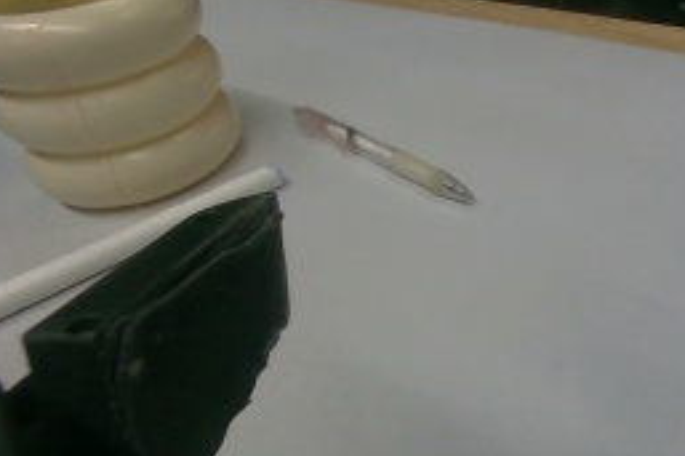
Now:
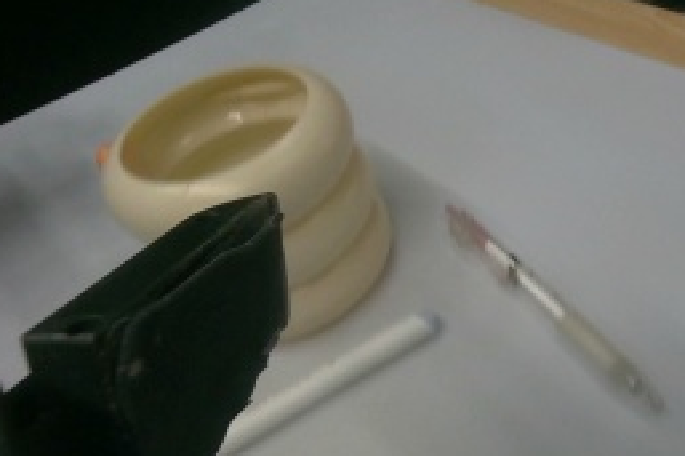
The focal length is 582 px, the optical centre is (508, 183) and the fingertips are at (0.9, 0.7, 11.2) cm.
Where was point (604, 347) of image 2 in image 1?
[423, 166]
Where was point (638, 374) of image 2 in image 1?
[455, 179]
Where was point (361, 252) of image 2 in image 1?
[208, 123]
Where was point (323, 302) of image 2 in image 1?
[172, 164]
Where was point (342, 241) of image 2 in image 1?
[188, 103]
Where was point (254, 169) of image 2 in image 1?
[99, 14]
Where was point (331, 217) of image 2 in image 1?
[173, 83]
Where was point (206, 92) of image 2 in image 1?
out of view
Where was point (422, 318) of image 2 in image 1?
[269, 168]
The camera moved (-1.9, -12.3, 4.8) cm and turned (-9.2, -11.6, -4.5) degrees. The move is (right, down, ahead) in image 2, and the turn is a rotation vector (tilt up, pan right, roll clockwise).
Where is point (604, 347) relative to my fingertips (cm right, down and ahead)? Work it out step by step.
Match in image 1: (423, 166)
Lens distortion: small
With the camera's turn undone = (423, 166) rotated by (9.2, 11.6, 4.5) degrees = (546, 69)
Parallax in y = 69 - 347 = -278 px
Pixels from centre = 69 - 183 = -114 px
Depth = (focal length * move down - pixels from centre * move ahead) / parallax = (582 * (-12.3) - (-114) * 4.8) / (-278) = (-7158.6 - (-547.2)) / (-278) = -6611.4 / (-278) = 23.8 cm
Right of the camera = (x - centre x) * depth / focal length = (604 - 508) * 23.8 / 582 = 3.9 cm
Down from the camera = (y - centre y) * depth / focal length = (347 - 183) * 23.8 / 582 = 6.7 cm
Offset = (right, down, depth) - fingertips = (3.9, 6.7, 23.8) - (0.9, 0.7, 11.2) = (3.0, 6.0, 12.6) cm
Is that point where the fingertips would close? no
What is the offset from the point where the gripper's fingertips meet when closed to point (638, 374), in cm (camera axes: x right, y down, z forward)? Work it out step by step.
Match in image 1: (455, 179)
Lens distortion: small
With the camera's turn undone = (455, 179) rotated by (9.2, 11.6, 4.5) degrees = (578, 85)
Parallax in y = 85 - 374 = -289 px
Pixels from centre = 85 - 183 = -98 px
Depth = (focal length * move down - pixels from centre * move ahead) / parallax = (582 * (-12.3) - (-98) * 4.8) / (-289) = (-7158.6 - (-470.4)) / (-289) = -6688.2 / (-289) = 23.1 cm
Right of the camera = (x - centre x) * depth / focal length = (638 - 508) * 23.1 / 582 = 5.2 cm
Down from the camera = (y - centre y) * depth / focal length = (374 - 183) * 23.1 / 582 = 7.6 cm
Offset = (right, down, depth) - fingertips = (5.2, 7.6, 23.1) - (0.9, 0.7, 11.2) = (4.3, 6.9, 11.9) cm
Is that point where the fingertips would close? no
